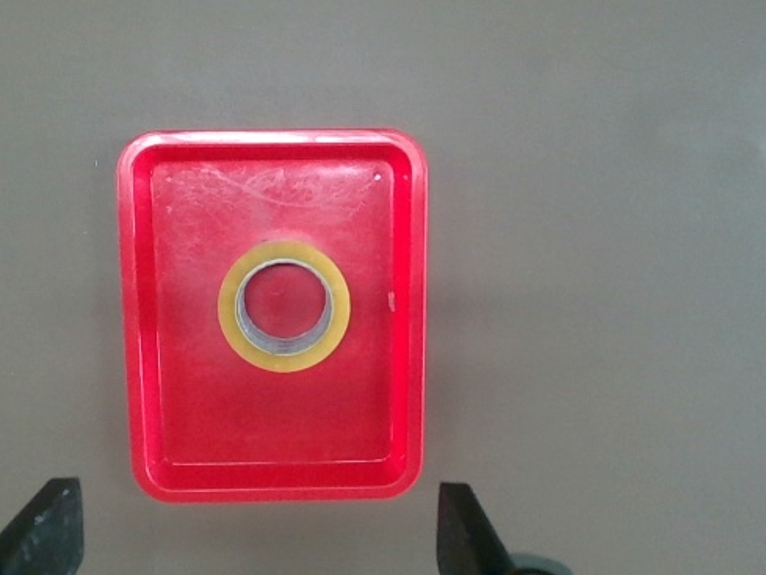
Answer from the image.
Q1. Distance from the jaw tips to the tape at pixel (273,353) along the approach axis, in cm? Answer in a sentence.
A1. Along the gripper's pointing direction, the tape at pixel (273,353) lies ahead of the fingertips by 34.3 centimeters.

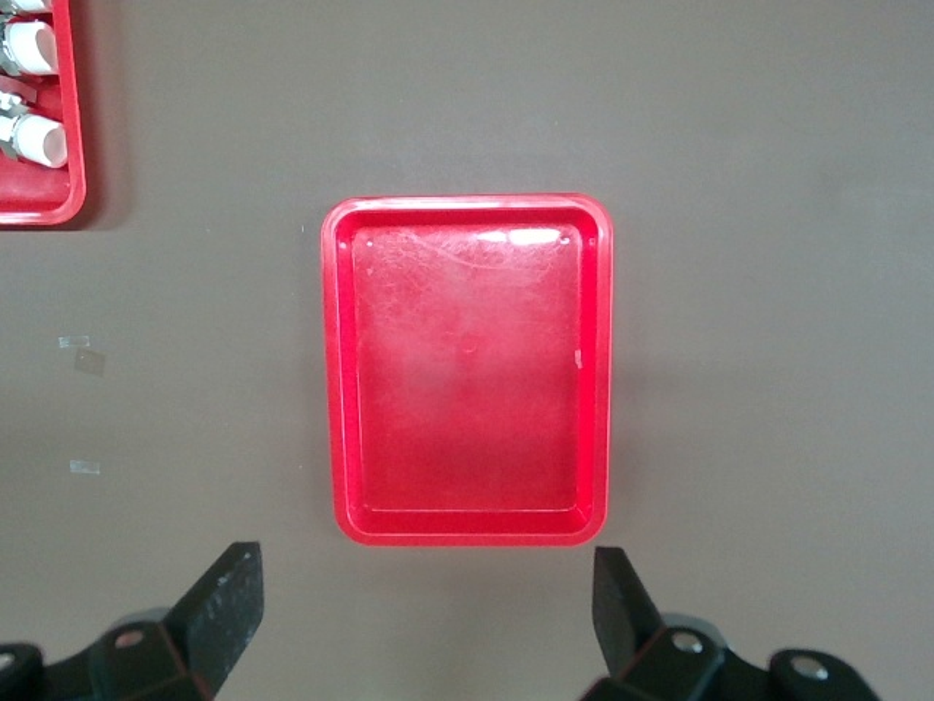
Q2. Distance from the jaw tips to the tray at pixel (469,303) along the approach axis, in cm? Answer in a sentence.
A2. Along the gripper's pointing direction, the tray at pixel (469,303) lies ahead of the fingertips by 38.9 centimeters.

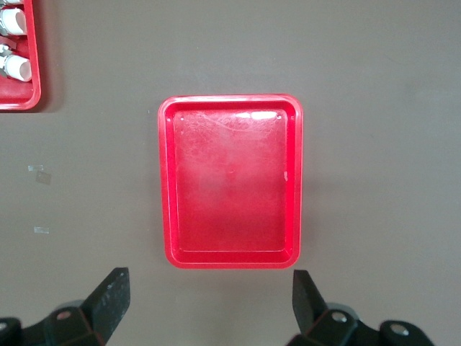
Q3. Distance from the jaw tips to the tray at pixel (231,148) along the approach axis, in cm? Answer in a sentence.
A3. Along the gripper's pointing direction, the tray at pixel (231,148) lies ahead of the fingertips by 38.6 centimeters.

